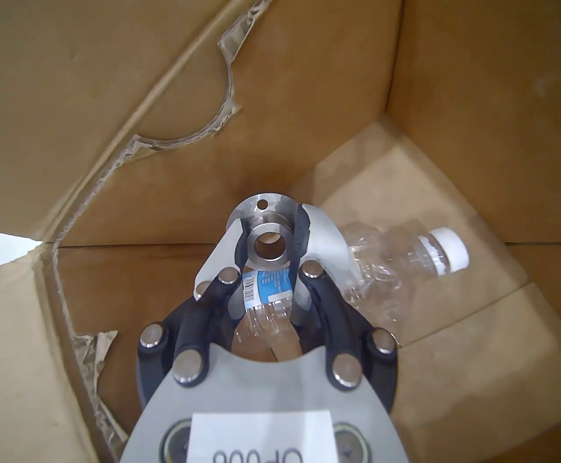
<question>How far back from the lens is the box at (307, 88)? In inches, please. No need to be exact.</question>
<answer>It's roughly 5 inches from the lens.</answer>
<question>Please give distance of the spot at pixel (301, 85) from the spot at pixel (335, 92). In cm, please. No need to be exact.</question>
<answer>I get 3 centimeters.</answer>
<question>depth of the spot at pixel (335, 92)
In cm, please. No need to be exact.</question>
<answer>About 13 centimeters.</answer>
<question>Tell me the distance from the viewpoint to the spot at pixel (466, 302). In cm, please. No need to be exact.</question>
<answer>The spot at pixel (466, 302) sits about 15 centimeters away.</answer>
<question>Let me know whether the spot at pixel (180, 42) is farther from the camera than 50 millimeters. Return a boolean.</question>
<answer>True</answer>
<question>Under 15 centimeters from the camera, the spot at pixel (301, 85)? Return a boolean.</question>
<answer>True</answer>
